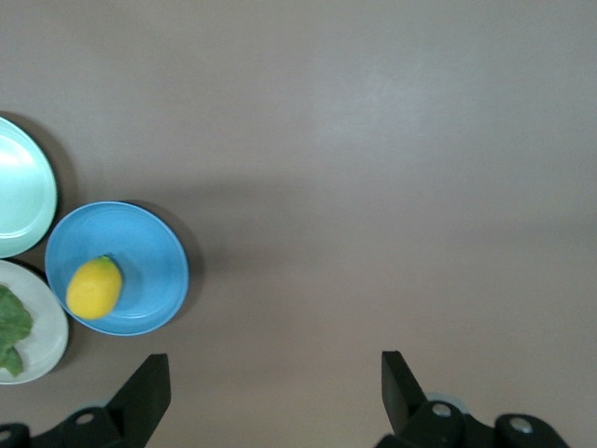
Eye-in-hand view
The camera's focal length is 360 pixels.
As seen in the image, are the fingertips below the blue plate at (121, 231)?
yes

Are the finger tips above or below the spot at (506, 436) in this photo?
above

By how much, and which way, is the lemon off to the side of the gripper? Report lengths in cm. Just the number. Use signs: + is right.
-24.8

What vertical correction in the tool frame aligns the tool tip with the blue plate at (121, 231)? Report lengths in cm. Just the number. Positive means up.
+1.4

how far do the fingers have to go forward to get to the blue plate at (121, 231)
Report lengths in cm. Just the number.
33.7

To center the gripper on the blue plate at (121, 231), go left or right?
left

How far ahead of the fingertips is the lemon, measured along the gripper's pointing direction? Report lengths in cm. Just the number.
28.8

